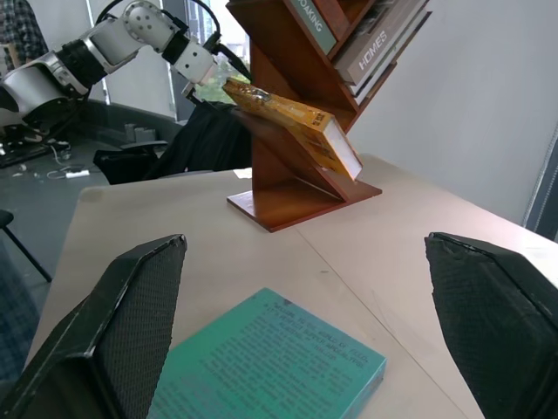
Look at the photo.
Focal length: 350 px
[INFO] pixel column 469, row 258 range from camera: 7.8 cm
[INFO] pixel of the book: column 291, row 122
